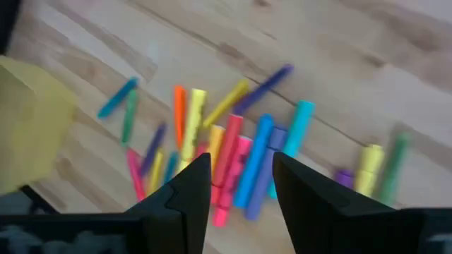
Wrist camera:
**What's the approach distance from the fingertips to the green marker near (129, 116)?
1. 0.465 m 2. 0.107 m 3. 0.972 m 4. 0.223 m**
4

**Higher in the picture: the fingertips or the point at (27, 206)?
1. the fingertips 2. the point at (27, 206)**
1

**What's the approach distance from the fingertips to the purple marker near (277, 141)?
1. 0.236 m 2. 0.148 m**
2

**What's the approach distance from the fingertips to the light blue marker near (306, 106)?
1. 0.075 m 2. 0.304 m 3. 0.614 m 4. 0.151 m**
4

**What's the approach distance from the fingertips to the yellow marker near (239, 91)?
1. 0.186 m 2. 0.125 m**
1

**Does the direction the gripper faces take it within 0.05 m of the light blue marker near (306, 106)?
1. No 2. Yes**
1

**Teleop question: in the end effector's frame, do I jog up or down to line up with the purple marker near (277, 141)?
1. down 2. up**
1

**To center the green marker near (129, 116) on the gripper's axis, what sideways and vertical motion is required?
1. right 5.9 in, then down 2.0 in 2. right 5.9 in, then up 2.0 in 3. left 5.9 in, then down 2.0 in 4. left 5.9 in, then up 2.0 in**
3

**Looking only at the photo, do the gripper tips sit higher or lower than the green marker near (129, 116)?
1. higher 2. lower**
2

